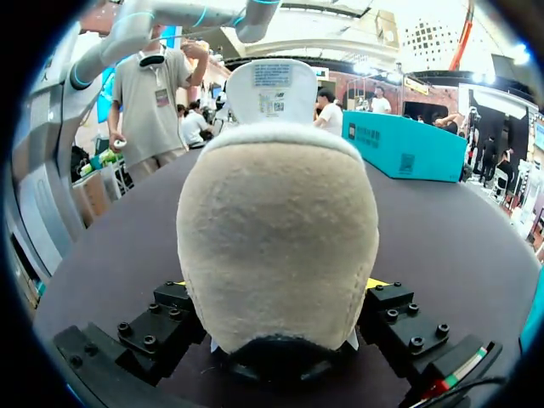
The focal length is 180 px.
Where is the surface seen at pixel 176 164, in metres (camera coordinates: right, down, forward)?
(-0.349, -0.144, 0.491)

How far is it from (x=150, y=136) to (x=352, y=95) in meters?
5.70

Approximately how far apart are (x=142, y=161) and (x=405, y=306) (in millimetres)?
1051

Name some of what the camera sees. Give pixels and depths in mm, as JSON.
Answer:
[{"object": "shoe", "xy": [276, 246], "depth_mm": 49}]

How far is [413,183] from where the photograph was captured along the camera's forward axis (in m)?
0.33

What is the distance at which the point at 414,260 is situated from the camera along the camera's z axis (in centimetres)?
14.7

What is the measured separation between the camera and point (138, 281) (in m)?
0.12

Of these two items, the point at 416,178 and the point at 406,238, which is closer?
the point at 406,238

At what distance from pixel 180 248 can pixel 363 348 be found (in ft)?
0.41

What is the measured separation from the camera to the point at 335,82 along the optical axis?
4.51 m

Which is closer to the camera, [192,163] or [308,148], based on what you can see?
[308,148]

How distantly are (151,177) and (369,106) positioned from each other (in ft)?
16.06

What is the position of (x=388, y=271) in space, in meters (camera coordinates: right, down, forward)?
(0.097, 0.059, 0.140)

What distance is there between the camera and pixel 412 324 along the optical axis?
0.05 m

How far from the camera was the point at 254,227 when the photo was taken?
0.160 feet

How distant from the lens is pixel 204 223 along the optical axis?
0.164 ft

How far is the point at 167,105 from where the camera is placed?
0.69 metres
